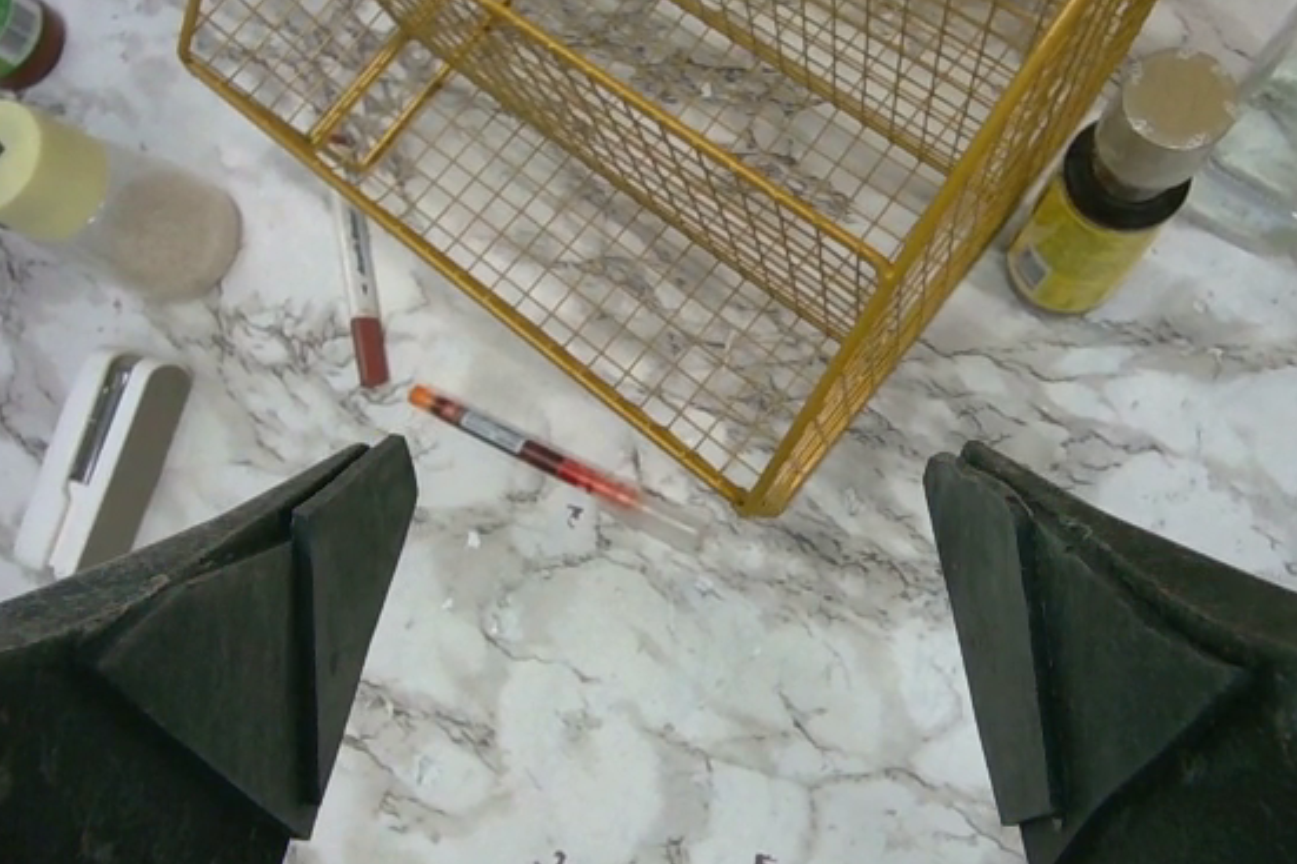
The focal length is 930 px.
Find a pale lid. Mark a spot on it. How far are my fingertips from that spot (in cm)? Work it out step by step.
Where the fingertips would meet: at (670, 464), depth ≈ 14.9 cm
Pale lid: at (27, 173), depth ≈ 33.9 cm
Forward = object depth - fingertip depth = 33.9 - 14.9 = 19.0 cm
Right of the fingertips ≈ -24.7 cm
Down from the fingertips ≈ -8.3 cm
Distance = √(forward² + right² + down²) = √(19.0² + (-24.7)² + (-8.3)²) = 32.2 cm
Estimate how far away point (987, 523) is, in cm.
12.2
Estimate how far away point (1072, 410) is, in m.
0.363
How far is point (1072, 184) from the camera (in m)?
0.273
